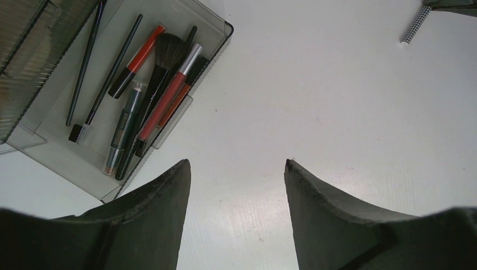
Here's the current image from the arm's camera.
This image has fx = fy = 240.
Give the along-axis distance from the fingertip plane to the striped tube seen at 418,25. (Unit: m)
0.223 metres
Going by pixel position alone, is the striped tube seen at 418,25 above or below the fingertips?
Above
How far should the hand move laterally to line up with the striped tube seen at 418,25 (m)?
Right 0.232 metres
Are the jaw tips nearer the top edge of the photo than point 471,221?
Yes
